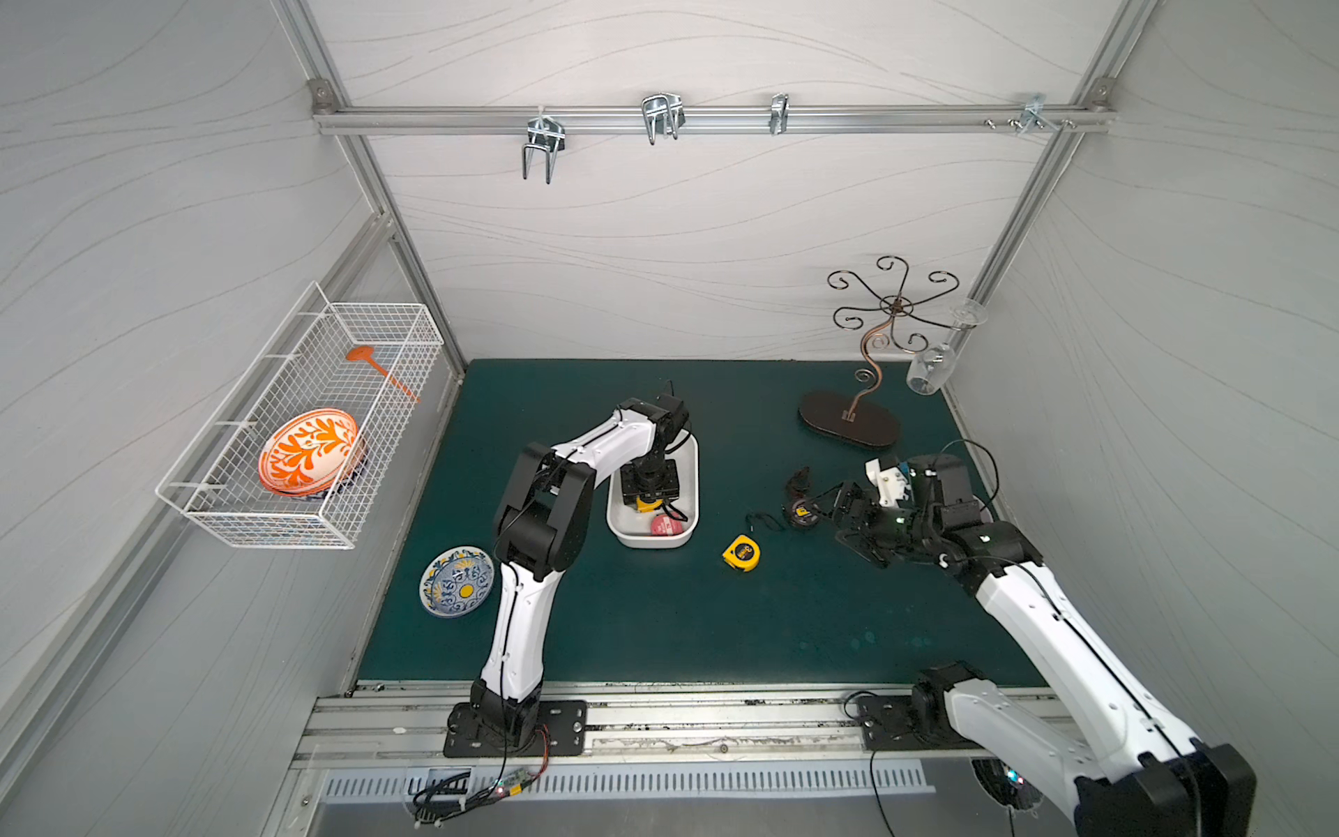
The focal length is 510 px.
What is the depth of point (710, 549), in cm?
92.0
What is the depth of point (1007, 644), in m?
0.515
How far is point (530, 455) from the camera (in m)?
0.586
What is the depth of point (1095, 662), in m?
0.452
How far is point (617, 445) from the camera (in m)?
0.658
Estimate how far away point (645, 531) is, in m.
0.942
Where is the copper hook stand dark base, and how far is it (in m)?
(860, 416), 1.110 m
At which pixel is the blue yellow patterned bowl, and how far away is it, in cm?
(461, 577), 88.4 cm
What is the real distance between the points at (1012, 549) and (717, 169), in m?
0.749
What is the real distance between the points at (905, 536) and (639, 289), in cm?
72.5
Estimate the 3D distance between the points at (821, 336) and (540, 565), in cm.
87.1
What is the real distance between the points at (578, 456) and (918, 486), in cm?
41.5
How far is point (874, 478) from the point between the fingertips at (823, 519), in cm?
10.0
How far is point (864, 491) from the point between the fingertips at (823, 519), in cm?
10.6
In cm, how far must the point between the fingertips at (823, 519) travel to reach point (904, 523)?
14.7
